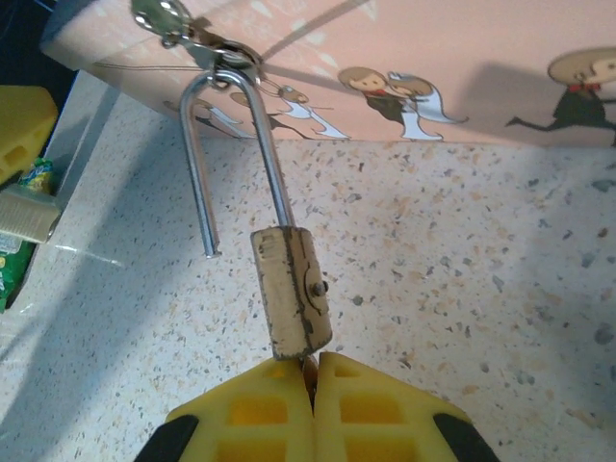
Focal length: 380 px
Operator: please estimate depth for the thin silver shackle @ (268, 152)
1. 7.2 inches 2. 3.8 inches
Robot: 2. 3.8 inches
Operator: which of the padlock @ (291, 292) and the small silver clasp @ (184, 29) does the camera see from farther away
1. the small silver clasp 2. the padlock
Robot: 1. the small silver clasp
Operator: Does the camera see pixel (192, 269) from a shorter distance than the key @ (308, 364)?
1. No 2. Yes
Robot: 1. No
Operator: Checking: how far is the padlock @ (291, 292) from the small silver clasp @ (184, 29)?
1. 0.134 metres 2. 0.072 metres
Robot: 2. 0.072 metres
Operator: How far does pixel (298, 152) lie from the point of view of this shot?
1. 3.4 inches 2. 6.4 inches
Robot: 2. 6.4 inches
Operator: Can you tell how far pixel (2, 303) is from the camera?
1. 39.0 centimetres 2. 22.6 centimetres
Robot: 1. 39.0 centimetres
